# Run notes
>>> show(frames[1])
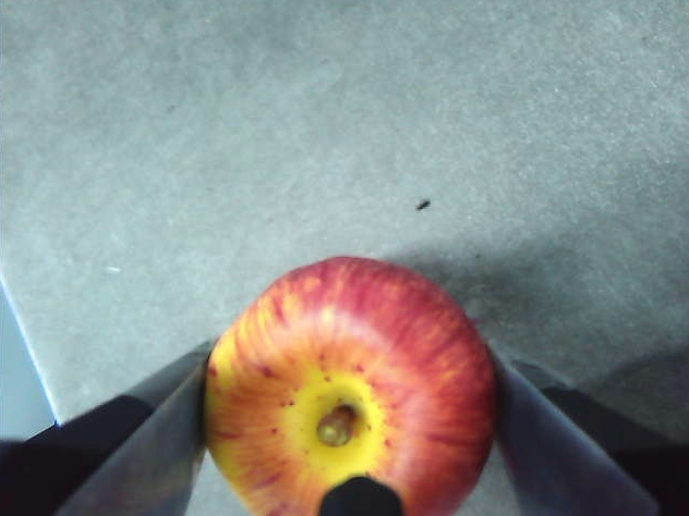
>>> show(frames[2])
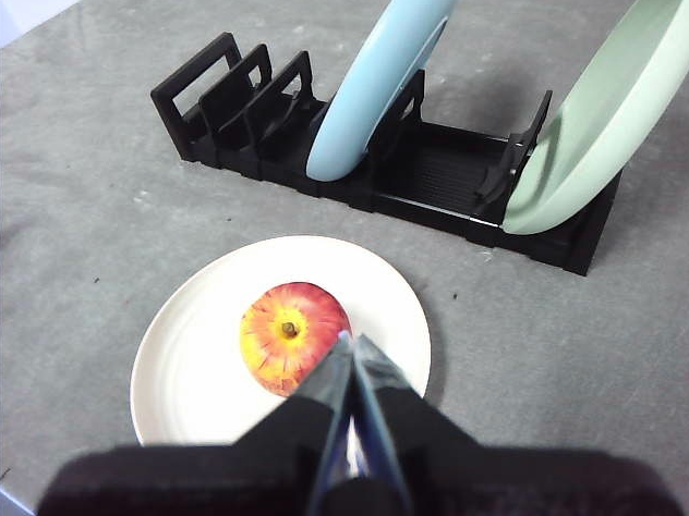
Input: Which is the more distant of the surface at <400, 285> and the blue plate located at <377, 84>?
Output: the surface at <400, 285>
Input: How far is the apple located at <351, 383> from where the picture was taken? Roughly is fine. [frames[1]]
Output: 100 mm
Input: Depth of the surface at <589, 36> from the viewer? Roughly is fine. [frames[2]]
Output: 555 mm
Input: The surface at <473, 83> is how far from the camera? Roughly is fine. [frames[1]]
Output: 164 mm
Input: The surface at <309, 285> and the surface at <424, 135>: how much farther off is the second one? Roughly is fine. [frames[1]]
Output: 60 mm
